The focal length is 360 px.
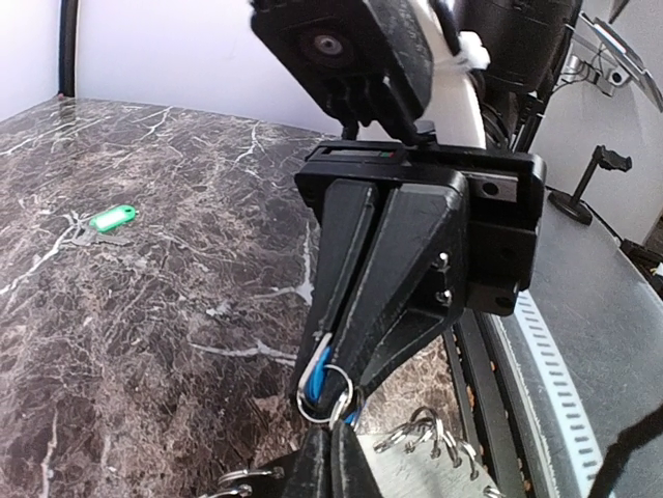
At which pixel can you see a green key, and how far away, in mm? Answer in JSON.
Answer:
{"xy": [112, 219], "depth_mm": 284}

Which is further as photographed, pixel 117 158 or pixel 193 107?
pixel 193 107

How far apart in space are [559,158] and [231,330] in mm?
974

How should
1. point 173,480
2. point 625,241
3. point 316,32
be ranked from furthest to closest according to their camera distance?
1. point 625,241
2. point 173,480
3. point 316,32

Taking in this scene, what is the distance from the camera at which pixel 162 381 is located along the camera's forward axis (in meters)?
0.18

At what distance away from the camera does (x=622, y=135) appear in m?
0.77

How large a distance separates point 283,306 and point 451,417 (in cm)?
14.1

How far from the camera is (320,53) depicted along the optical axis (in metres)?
0.08

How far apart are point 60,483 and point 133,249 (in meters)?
0.19

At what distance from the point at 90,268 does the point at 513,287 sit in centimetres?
27.9

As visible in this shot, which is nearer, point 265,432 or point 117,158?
point 265,432

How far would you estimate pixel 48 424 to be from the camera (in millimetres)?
137

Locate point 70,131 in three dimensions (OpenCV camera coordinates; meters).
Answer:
(-0.386, -0.182, 0.429)

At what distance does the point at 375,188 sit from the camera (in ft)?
0.40

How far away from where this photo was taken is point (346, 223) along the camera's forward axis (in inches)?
4.69

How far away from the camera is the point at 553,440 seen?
193 millimetres

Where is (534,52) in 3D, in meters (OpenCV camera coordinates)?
(0.095, -0.089, 0.123)

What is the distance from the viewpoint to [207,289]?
25.1 cm
